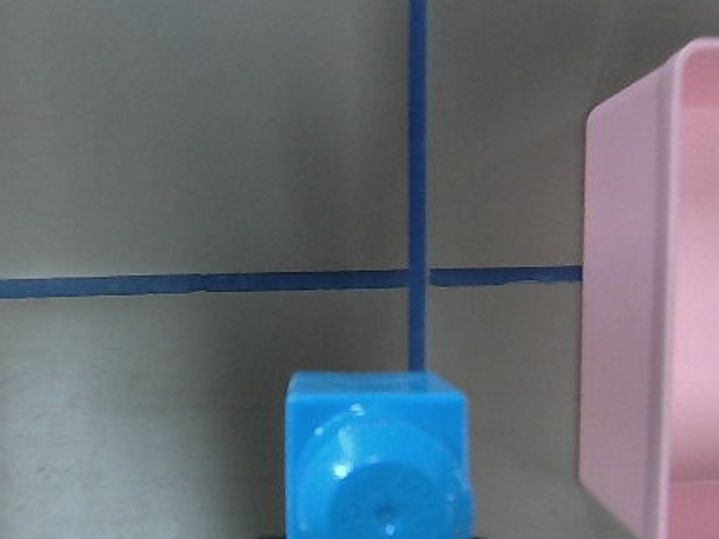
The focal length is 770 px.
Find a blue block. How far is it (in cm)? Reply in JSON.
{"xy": [377, 441], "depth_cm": 13.5}
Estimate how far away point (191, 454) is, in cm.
41.9
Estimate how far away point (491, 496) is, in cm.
44.0
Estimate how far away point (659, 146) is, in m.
0.334
